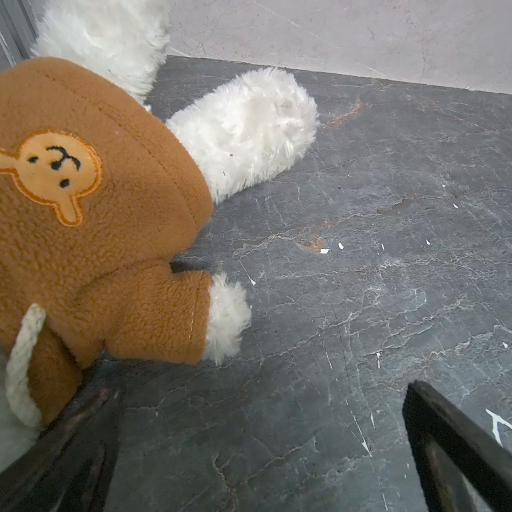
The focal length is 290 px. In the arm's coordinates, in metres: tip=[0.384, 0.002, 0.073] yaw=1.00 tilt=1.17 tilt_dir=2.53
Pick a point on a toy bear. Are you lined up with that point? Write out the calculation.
Toy bear: at (35, 199)
Where the gripper would land if lowered straight down: (253, 439)
Gap right in the picture ≈ -0.089 m
Gap up in the picture ≈ 0.061 m
Picture right, in the arm's axes = (cos(yaw), sin(yaw)) = (cos(1.00), sin(1.00)) = (0.540, 0.841)
Picture up, in the arm's axes = (-sin(yaw), cos(yaw)) = (-0.841, 0.540)
Move = gap right × picture right + gap up × picture up = -0.089 × (0.540, 0.841) + 0.061 × (-0.841, 0.540) = (-0.099, -0.042) m
New position = tip + move = (0.384, 0.002) + (-0.099, -0.042) = (0.285, -0.040) m
Length of the move = √((-0.099)² + (-0.042)²) = 0.108 m
Lined up (within 0.02 m)? 0.108 ≥ 0.02, so no
